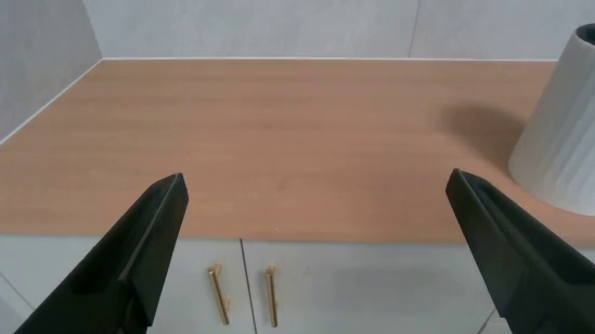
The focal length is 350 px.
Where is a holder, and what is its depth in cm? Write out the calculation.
Location: (586, 119)
Opposite edges: (574, 30), (574, 213)
Size in the image = 213 - 30 = 183 px
Actual size ≈ 23.0 cm
Distance = focal length * actual size / size in the image = 350 * 23.0 / 183 = 44.0 cm
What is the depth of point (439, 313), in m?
0.597
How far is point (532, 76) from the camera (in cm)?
83.0
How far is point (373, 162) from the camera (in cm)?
55.5
